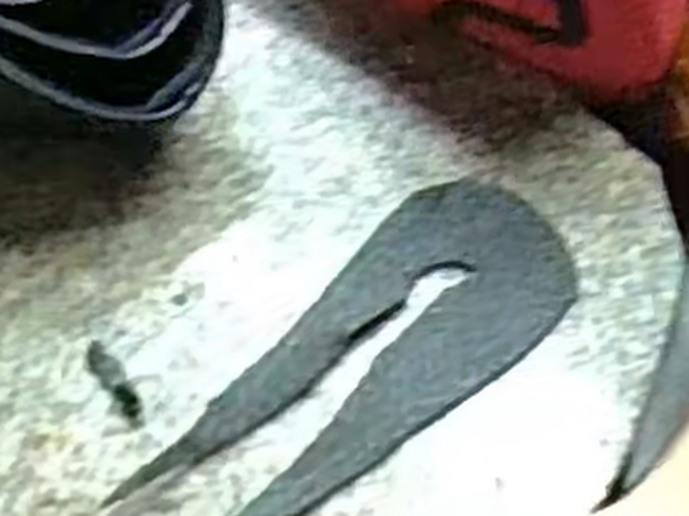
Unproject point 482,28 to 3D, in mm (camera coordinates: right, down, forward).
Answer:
(50, -83, 451)

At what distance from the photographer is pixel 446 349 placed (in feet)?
1.223

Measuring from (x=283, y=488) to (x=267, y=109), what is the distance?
0.496ft

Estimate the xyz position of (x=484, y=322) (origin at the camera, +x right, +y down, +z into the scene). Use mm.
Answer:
(43, 20, 378)

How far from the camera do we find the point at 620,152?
428 millimetres

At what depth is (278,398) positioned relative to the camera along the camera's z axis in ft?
1.190

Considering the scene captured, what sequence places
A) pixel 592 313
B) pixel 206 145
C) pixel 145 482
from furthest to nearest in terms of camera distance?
pixel 206 145 > pixel 592 313 > pixel 145 482

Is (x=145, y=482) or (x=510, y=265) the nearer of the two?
(x=145, y=482)

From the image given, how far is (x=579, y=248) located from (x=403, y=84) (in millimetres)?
95

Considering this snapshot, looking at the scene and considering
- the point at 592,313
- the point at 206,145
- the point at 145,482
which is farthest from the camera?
the point at 206,145

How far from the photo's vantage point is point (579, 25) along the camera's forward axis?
427 millimetres

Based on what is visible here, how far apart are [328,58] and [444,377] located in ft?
0.476

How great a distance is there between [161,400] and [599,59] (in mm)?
190

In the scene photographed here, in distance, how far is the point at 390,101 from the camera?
0.445m

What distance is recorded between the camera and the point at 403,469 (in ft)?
1.151

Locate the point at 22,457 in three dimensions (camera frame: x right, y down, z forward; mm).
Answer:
(-90, 56, 354)

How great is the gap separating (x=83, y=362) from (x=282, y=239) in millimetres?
75

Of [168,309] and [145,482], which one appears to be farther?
[168,309]

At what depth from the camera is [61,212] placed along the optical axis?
41.1 centimetres

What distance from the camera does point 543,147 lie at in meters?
0.431

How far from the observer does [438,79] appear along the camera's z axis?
45.1cm

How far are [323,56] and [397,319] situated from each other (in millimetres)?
123

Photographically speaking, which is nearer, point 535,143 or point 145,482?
point 145,482
